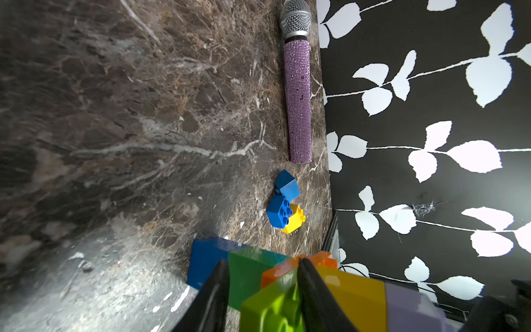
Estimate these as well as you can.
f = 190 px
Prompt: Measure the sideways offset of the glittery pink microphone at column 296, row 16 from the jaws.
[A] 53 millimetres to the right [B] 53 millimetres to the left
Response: A

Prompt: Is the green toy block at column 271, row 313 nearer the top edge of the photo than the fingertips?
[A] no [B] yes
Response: A

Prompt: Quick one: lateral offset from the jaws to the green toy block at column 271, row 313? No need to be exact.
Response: 4 millimetres to the right.

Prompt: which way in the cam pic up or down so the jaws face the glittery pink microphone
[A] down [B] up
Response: B

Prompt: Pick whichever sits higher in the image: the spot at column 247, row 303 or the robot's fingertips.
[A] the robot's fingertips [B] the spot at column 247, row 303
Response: A

